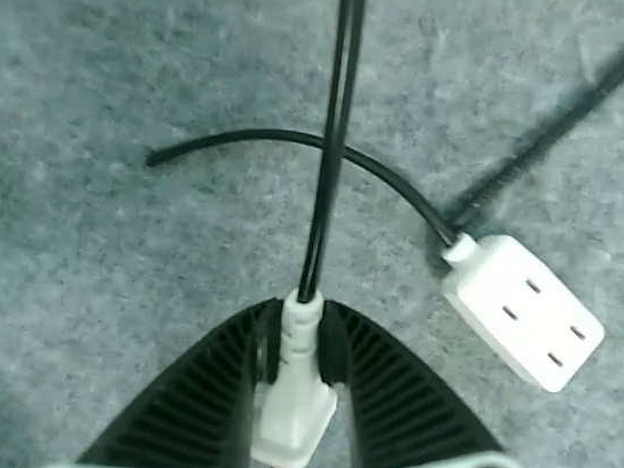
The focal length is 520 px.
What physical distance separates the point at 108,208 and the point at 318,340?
4.67 inches

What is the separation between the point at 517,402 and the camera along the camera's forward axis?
191mm

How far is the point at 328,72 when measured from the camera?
0.181 m

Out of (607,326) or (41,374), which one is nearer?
(607,326)

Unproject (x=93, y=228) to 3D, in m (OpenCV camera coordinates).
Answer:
(-0.084, -0.002, 0.205)

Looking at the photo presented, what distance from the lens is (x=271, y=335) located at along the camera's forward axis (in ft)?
0.388

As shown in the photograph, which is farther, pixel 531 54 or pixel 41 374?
pixel 41 374

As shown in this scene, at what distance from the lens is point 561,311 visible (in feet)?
0.536

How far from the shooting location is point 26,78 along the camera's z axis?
0.652 feet

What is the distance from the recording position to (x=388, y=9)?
0.174 meters

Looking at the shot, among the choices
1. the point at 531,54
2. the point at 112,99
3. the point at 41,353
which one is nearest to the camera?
the point at 531,54

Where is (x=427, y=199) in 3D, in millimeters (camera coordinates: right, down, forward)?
(41, -12, 182)

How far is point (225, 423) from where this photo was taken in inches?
3.54

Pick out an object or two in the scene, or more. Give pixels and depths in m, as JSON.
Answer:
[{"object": "white two-prong plug", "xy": [293, 407], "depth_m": 0.121}, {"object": "white outlet socket", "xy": [522, 310], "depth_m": 0.163}]

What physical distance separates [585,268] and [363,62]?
0.106 metres

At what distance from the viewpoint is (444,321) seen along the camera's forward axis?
0.190m
